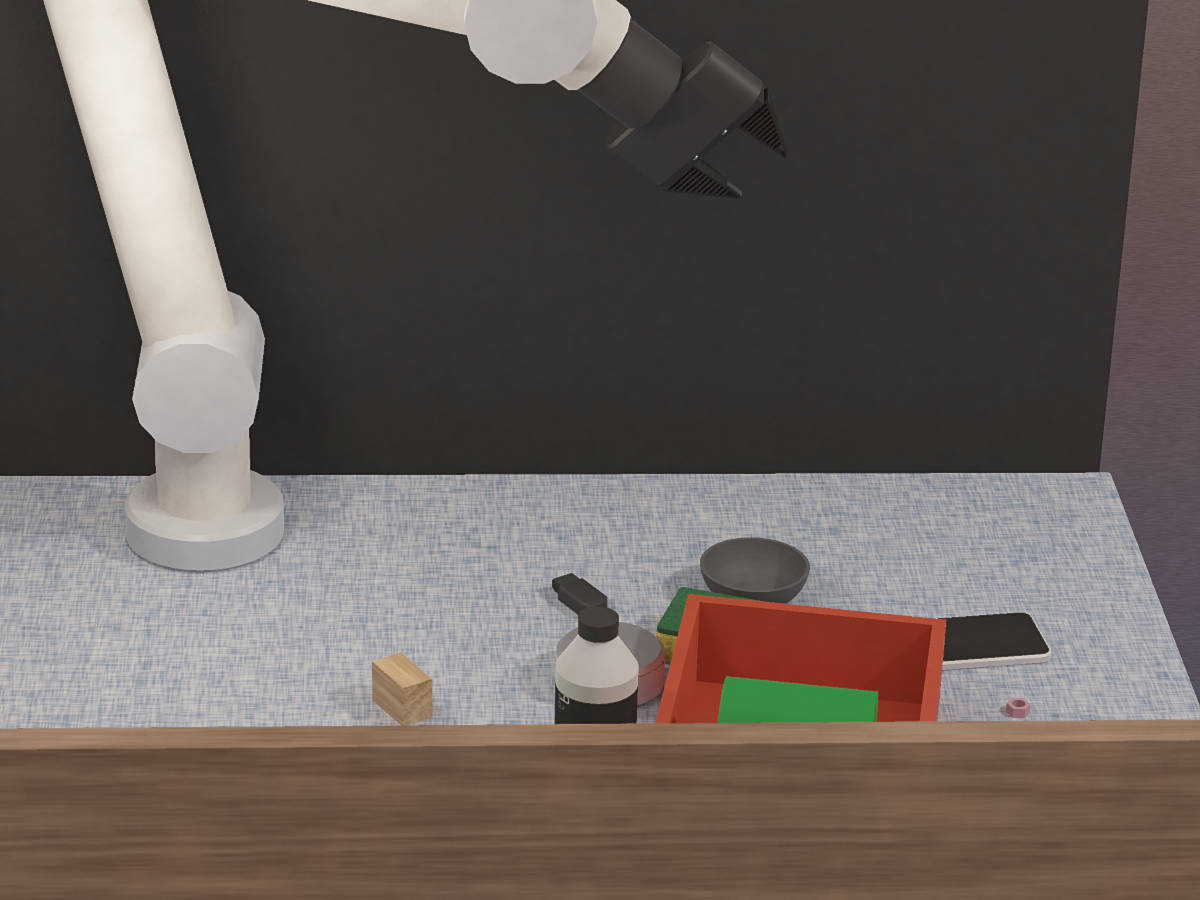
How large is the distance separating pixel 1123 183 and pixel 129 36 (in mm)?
891

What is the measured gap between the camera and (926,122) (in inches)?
117.64

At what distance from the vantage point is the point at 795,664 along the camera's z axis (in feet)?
8.881

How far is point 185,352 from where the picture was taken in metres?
2.778

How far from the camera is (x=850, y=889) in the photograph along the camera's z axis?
6.048ft

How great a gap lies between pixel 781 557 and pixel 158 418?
1.708 ft

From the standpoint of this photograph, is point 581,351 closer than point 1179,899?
No

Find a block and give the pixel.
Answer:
[402,689]

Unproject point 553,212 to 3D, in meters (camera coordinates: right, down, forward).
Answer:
(-0.040, -0.205, 3.009)

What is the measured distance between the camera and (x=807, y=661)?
270.4 centimetres

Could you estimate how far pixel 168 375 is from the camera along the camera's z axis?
9.144 feet

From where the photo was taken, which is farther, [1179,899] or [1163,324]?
[1163,324]

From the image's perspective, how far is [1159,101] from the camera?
6328 millimetres

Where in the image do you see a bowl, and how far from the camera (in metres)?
(755, 569), 2.870 metres

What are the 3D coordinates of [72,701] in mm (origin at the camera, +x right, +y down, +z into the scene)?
(-406, 194, 2684)

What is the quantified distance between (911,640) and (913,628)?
1.1 centimetres

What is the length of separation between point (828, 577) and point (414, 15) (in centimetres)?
59.0

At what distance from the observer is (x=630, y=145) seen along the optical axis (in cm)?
275.3
